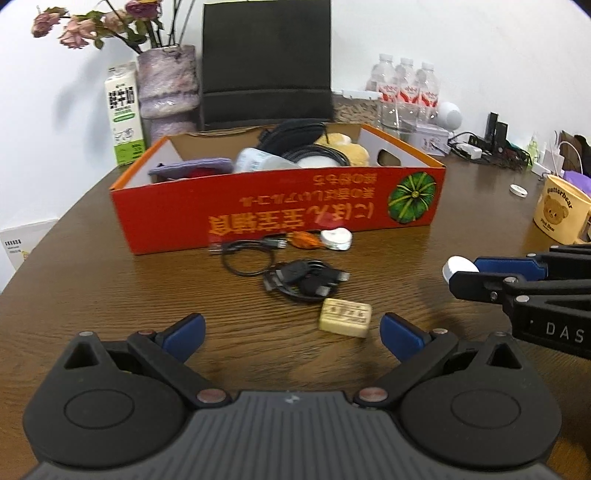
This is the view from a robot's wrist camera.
- How far is it from the black paper bag at [266, 67] over to the cream eraser block at [344, 316]? No need to be exact. Don't use digits.
- four hundred ninety-two millimetres
- How far is it from point [142, 226] over to point [485, 64]? No need to be exact. Don't use digits.
- nine hundred fifty millimetres
- How far is it from the milk carton at [124, 111] over to the small white case at [335, 239]? No need to be exact. Don't use digits.
- five hundred thirty-eight millimetres
- How far is it from point [251, 83] over to the red cardboard box at [281, 218]? No need to be exact. Don't use digits.
- three hundred seventy-five millimetres
- How far is it from point [358, 324] over to point [401, 276]? No need to be exact. Don't use digits.
- seventy-seven millimetres
- How far is it from point [134, 278] over to point [231, 430]? No need to be exact. Don't use digits.
- two hundred fifteen millimetres
- does the black paper bag at [266, 67] exceed 800 millimetres in distance from the camera
- no
